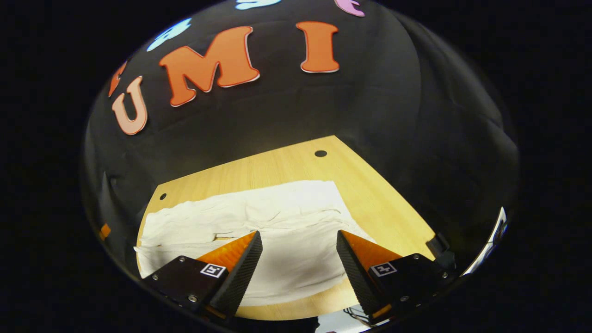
Prompt: How much distance lies between the spot at (209, 226) and the spot at (285, 229), point to point, in mm? A rough figure will do.
Response: 229

Prompt: I want the one farther from the camera, the spot at (221, 223) or the spot at (366, 125).
Response: spot at (366, 125)

Prompt: Which of these two is further from the camera: the spot at (264, 209), the spot at (285, 229)?
Response: spot at (264, 209)

Prompt: What's the distance from my viewpoint to the spot at (262, 144), in mm? A rough figure will do.
Response: 635

Prompt: Can you measure the spot at (264, 209) to the spot at (221, 223), in mm? A rough figure will do.
Response: 137

